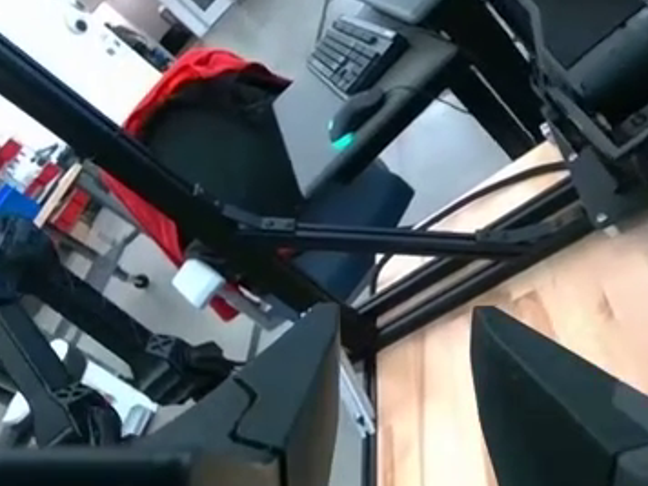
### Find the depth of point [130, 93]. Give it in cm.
423.7cm.

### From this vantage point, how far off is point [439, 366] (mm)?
628mm.

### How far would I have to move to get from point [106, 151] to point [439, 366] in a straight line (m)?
0.399m.

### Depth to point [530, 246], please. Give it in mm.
603mm.

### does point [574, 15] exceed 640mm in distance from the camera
Nope.

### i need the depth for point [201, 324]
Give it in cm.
317.7cm.

